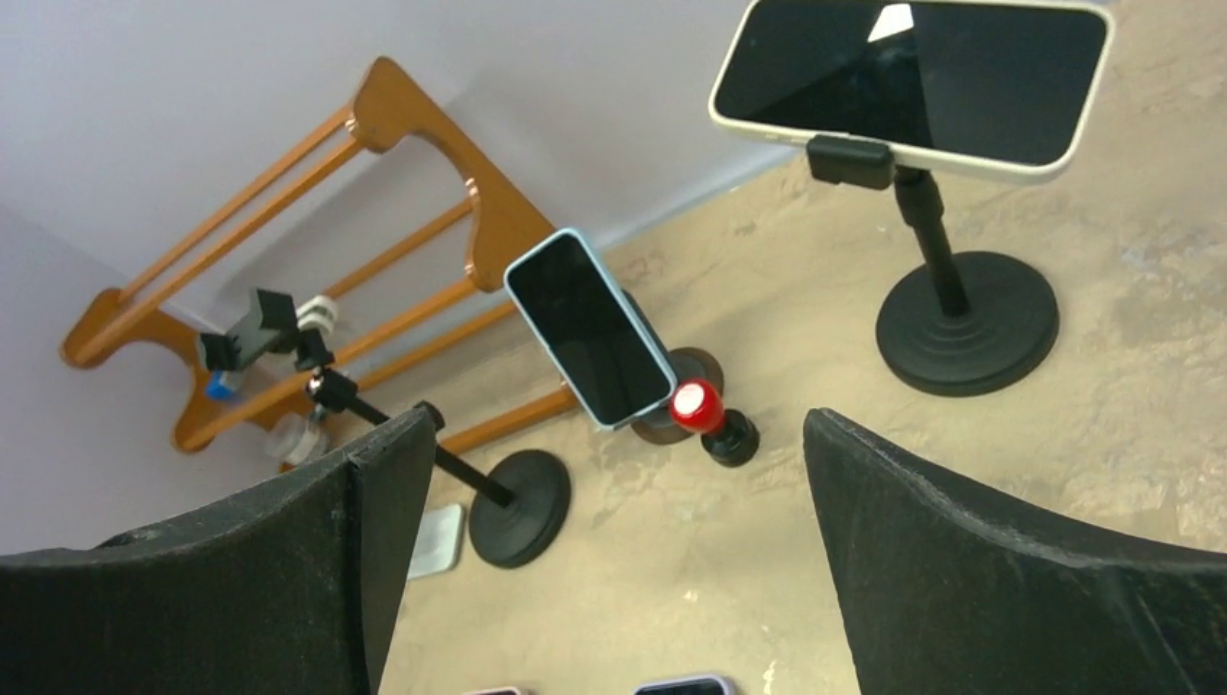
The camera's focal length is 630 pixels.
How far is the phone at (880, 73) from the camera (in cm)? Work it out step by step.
True size ≈ 14.8 cm
Edge pixels: (727, 56), (1092, 97)
Size in the image = √((1092 - 727)² + (97 - 56)²) = 367 px
Distance from the camera = focal length · true size / size in the image = 630 · 14.8 / 367 = 25.4 cm
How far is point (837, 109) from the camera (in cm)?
26.7
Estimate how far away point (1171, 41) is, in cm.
45.9
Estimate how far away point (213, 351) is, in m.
0.401
